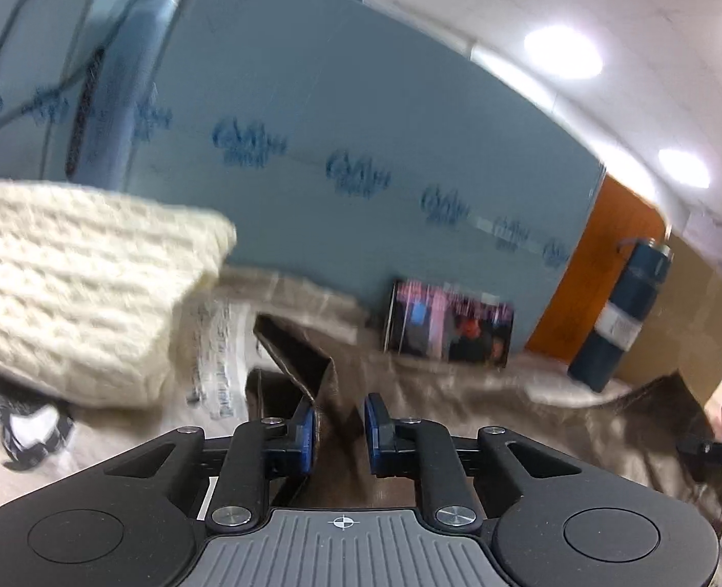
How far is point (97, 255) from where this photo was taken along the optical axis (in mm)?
167

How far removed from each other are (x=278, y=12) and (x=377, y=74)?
8.7 centimetres

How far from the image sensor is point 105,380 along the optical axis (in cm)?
13.5

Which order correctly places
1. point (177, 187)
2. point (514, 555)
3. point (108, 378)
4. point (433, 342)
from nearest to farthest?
point (514, 555) < point (108, 378) < point (177, 187) < point (433, 342)

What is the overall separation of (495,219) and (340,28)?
0.718 ft

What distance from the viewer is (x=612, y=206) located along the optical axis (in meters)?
0.44

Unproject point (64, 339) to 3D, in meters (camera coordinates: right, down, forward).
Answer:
(-0.134, 0.019, 0.135)

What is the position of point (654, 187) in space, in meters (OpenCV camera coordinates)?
(3.966, -1.485, 3.884)

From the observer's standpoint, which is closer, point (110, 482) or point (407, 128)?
point (110, 482)

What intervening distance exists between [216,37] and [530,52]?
12.746 ft

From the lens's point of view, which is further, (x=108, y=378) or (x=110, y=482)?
(x=108, y=378)

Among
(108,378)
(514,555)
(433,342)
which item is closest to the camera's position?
(514,555)

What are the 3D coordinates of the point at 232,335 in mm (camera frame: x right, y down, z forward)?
(-83, 27, 236)

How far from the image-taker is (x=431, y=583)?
1.68 inches

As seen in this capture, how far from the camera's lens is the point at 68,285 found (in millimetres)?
151

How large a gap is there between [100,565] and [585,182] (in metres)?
0.47

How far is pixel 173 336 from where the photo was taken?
0.21m

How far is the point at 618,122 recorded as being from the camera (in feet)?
10.72

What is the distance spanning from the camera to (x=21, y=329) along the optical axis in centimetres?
12.7

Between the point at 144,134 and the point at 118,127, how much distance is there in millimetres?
127

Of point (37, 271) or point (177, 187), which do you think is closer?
point (37, 271)

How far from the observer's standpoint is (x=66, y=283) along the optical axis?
0.15 m

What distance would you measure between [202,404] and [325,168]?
184 mm
